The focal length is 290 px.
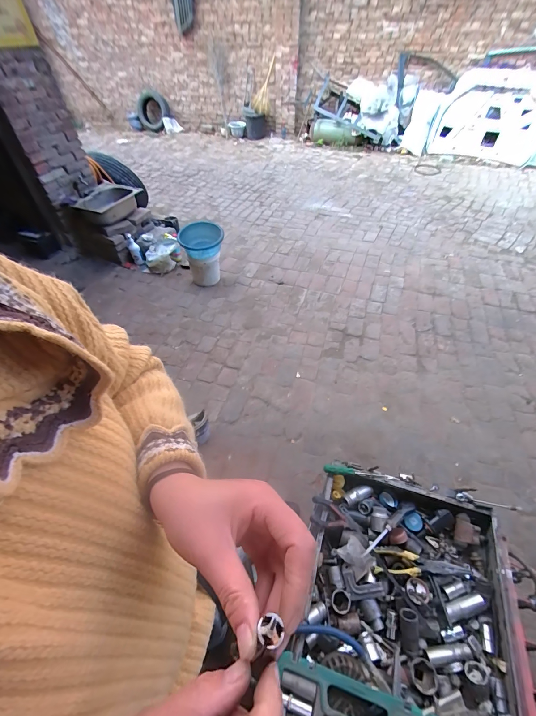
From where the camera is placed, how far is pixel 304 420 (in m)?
1.60

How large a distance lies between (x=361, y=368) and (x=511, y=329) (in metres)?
1.18

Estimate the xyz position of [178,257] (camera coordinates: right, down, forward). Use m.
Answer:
(-0.702, -0.787, 2.311)

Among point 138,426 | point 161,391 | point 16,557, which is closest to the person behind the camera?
point 16,557

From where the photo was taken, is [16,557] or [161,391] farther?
[161,391]

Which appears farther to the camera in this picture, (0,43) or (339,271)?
(339,271)

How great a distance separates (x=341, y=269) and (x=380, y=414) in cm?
144.3

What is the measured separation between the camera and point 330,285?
2.41 meters

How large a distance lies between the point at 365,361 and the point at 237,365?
32.15 inches

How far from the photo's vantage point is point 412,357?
74.80 inches

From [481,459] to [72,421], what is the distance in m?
1.74

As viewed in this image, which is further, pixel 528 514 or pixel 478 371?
pixel 478 371

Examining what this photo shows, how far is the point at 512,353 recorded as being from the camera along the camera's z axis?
1.91m

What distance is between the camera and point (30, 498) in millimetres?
172

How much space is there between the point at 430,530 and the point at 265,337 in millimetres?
1492

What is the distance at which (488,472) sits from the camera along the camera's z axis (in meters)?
1.37

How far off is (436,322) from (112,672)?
236.1cm

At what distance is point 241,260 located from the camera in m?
2.48

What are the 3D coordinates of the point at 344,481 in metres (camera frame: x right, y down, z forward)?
(0.177, 0.285, 0.680)

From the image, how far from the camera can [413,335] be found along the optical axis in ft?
6.64

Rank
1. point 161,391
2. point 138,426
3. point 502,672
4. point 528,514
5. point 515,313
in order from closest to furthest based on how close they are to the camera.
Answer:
point 138,426 → point 161,391 → point 502,672 → point 528,514 → point 515,313

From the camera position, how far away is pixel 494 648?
1.645 ft

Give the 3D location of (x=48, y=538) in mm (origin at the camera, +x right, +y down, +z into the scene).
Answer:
(-132, 108, 177)
